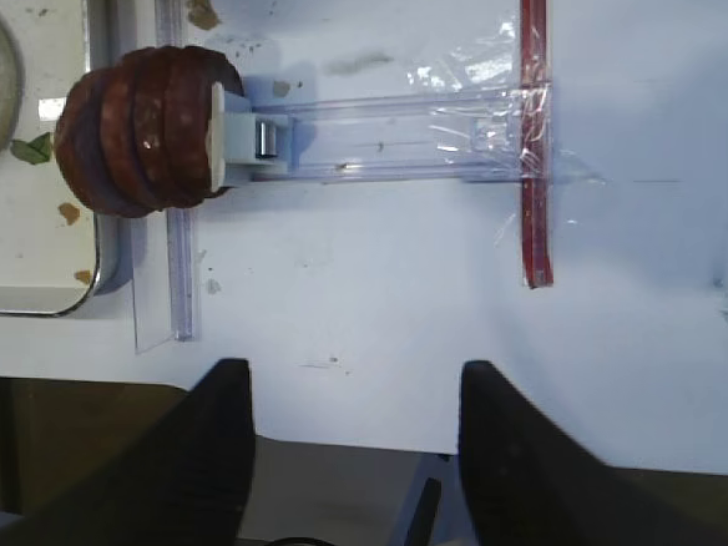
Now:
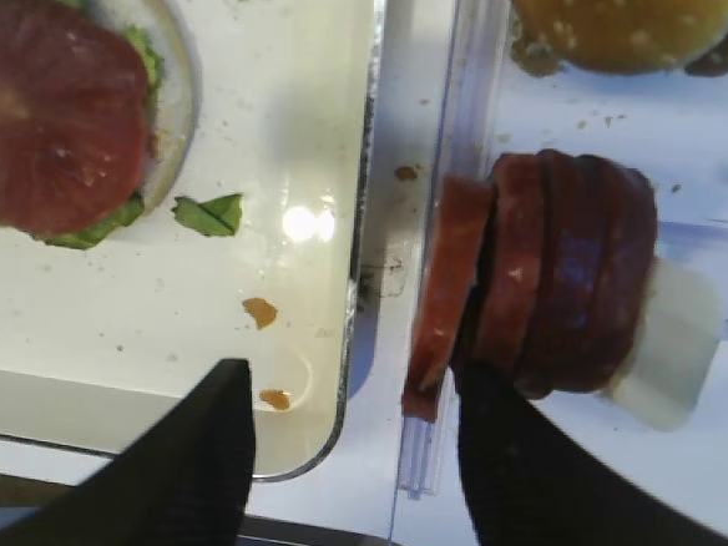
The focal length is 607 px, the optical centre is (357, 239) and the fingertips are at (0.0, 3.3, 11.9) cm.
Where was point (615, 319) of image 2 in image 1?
[180, 121]
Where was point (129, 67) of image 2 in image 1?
out of view
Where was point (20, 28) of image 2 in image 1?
out of view
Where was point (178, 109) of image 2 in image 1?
[3, 78]
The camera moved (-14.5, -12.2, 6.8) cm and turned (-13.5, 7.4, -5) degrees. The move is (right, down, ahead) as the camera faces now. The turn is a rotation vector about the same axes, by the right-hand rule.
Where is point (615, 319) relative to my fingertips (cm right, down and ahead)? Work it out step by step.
Match in image 1: (180, 121)
Lens distortion: small
Corrected for the turn = (180, 121) rotated by (13.5, -7.4, 5) degrees = (91, -69)
Disparity in x = 91 − 615 = -524 px
Pixels from centre = 91 − 357 = -266 px
Depth = (focal length × move right − pixels from centre × move ahead) ÷ disparity = (607 × (-14.5) − (-266) × 6.8) ÷ (-524) = (-8801.5 − (-1808.8)) ÷ (-524) = -6992.7 ÷ (-524) = 13.3 cm
Right of the camera = (x − centre x) × depth ÷ focal length = (615 − 357) × 13.3 ÷ 607 = 5.7 cm
Down from the camera = (y − centre y) × depth ÷ focal length = (319 − 239) × 13.3 ÷ 607 = 1.8 cm
From the fingertips = (right, down, depth) − fingertips = (5.7, 1.8, 13.3) − (0.0, 3.3, 11.9) = (5.7, -1.5, 1.4) cm
Between the fingers? no
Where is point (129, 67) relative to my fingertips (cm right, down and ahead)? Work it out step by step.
Match in image 1: out of view, so can't triangulate
Depth ≈ 16.6 cm
Right of the camera = (x − centre x) × depth ÷ focal length = (129 − 357) × 16.6 ÷ 607 = -6.2 cm
Down from the camera = (y − centre y) × depth ÷ focal length = (67 − 239) × 16.6 ÷ 607 = -4.7 cm
From the fingertips = (right, down, depth) − fingertips = (-6.2, -4.7, 16.6) − (0.0, 3.3, 11.9) = (-6.2, -8.0, 4.7) cm
Between the fingers? no
